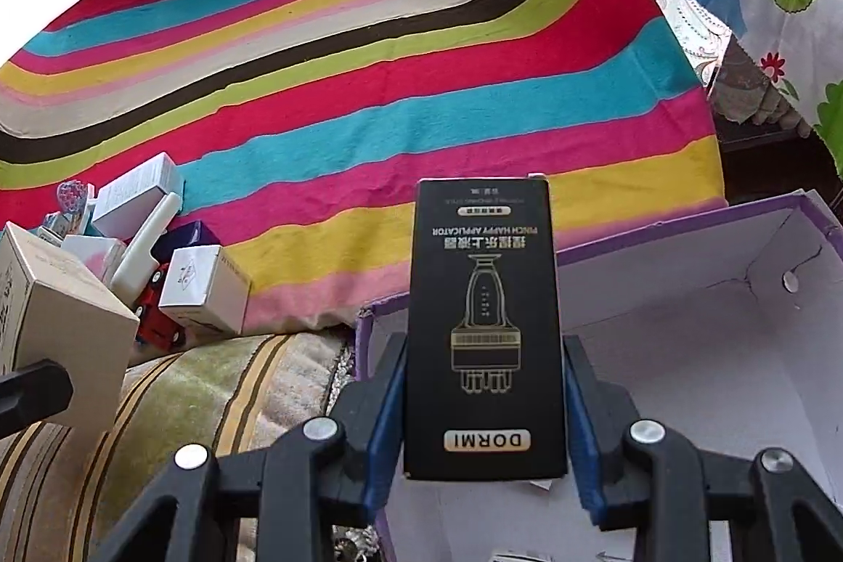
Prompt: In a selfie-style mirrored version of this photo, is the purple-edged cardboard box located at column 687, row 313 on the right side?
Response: No

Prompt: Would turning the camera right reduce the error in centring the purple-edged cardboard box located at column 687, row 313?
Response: Yes

